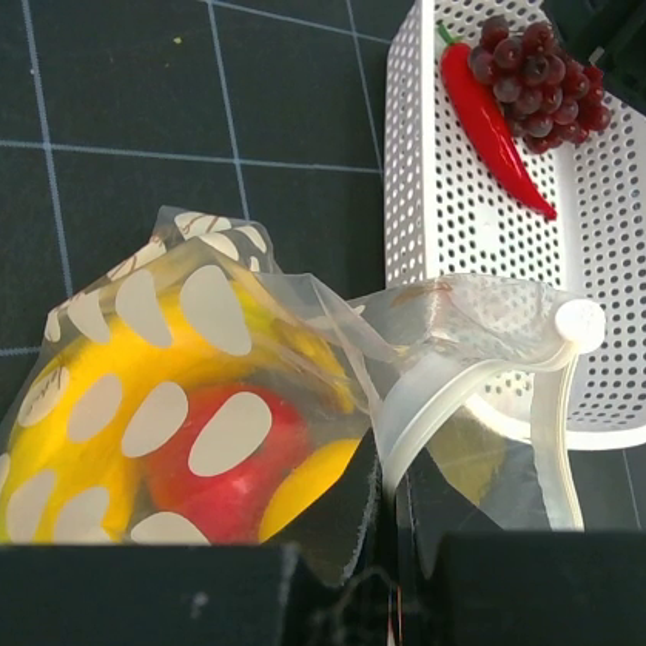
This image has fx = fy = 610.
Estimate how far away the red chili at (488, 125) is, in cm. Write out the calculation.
True span ≈ 3.0 cm
Opposite edges: (468, 137), (503, 118)
Span in pixels = sqrt((503 - 468)^2 + (137 - 118)^2) = 40 px
Distance from the camera = focal length * true span / span in pixels = 610 * 3.0 / 40 = 45.8 cm
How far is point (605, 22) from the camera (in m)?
0.327
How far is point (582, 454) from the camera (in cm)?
50.9
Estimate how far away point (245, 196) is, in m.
0.375
